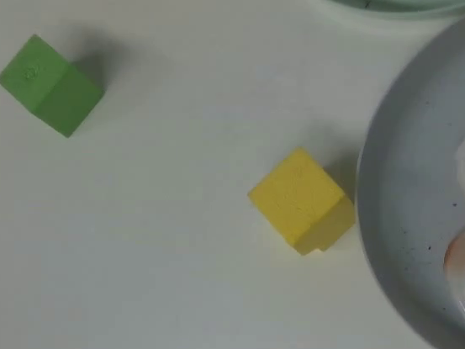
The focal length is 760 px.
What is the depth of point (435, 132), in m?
0.364
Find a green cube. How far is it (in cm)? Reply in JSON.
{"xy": [43, 79], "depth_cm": 41.3}
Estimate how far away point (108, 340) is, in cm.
40.5
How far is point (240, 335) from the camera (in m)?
0.380
